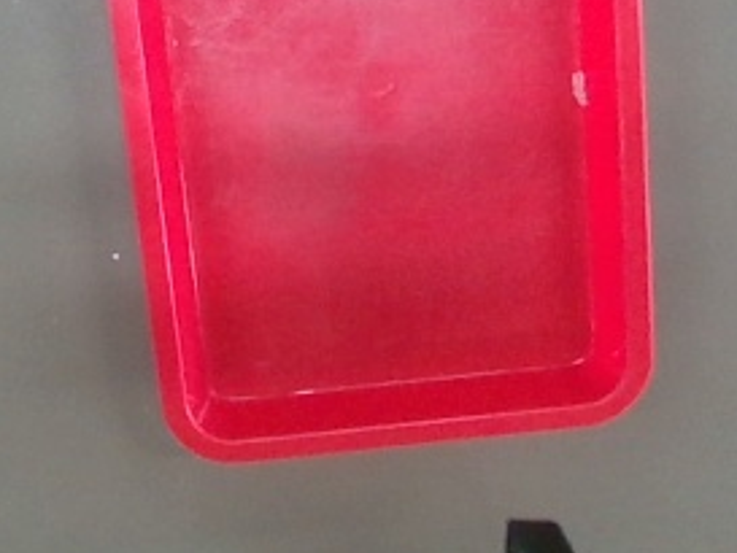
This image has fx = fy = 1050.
pixel column 41, row 408 camera distance: 590 mm.
pixel column 373, row 521 → pixel column 646, row 95 length: 288 mm.
pixel column 384, row 171 observed depth: 568 mm.
direct distance pixel column 735, row 511–pixel column 384, row 171: 293 mm.
